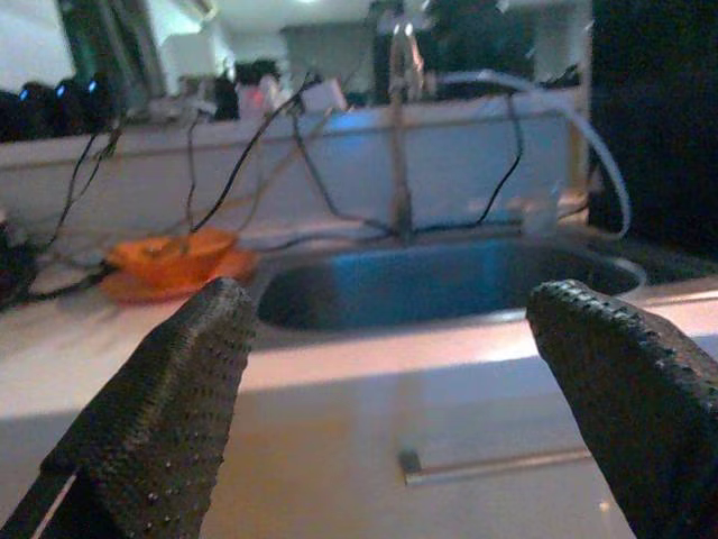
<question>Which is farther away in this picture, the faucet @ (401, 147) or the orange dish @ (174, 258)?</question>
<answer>faucet</answer>
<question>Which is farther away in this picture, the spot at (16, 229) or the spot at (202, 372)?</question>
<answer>spot at (16, 229)</answer>
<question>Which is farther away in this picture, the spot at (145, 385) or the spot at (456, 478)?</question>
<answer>spot at (456, 478)</answer>
